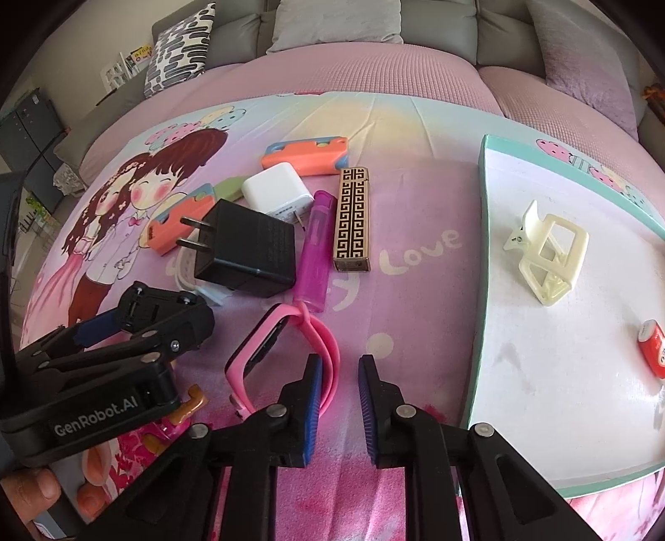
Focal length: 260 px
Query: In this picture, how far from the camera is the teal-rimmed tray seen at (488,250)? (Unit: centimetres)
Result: Looks like 10.9 cm.
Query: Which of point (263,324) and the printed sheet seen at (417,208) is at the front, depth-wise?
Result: That's point (263,324).
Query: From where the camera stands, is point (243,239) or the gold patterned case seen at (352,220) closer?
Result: Point (243,239) is the nearer one.
